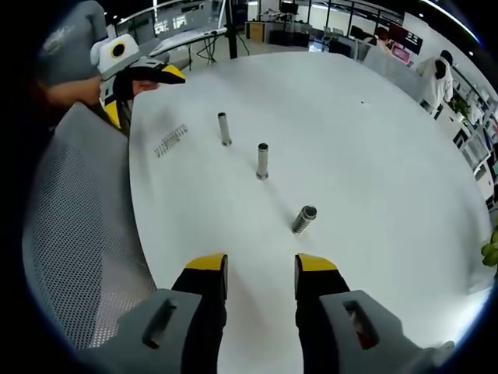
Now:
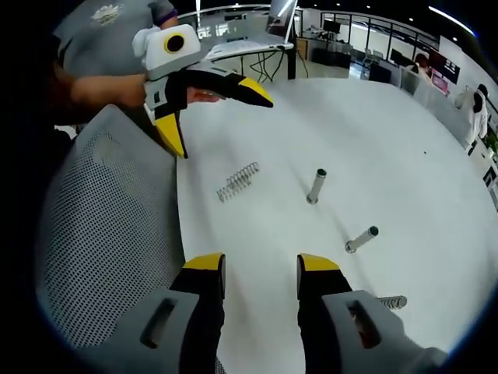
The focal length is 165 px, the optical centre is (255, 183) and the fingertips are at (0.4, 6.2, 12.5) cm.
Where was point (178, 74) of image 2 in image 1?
[123, 72]
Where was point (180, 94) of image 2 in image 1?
[126, 87]
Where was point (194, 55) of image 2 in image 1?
[134, 56]
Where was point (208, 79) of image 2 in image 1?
[146, 72]
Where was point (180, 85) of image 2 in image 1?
[126, 80]
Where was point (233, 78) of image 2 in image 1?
[160, 67]
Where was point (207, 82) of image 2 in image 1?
[144, 74]
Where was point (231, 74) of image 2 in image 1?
[159, 65]
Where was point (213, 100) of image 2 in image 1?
[154, 87]
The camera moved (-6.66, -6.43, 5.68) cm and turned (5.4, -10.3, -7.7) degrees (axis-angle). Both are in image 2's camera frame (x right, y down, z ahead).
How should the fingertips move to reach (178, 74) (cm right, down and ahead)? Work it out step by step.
In image 1: (123, 72)
Lens distortion: too large to triangulate
Estimated depth ≈ 16.4 cm
Right of the camera ≈ -10.1 cm
Down from the camera ≈ -14.3 cm
Offset = (right, down, depth) - fingertips = (-10.1, -14.3, 16.4) - (0.4, 6.2, 12.5) = (-10.5, -20.5, 3.9) cm
If I closed now, would that point be between the fingertips? no
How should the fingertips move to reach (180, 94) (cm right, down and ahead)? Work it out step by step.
In image 1: (126, 87)
Lens distortion: too large to triangulate
Estimated depth ≈ 19.6 cm
Right of the camera ≈ -10.9 cm
Down from the camera ≈ -12.9 cm
Offset = (right, down, depth) - fingertips = (-10.9, -12.9, 19.6) - (0.4, 6.2, 12.5) = (-11.3, -19.1, 7.1) cm
If I closed now, would that point be between the fingertips? no
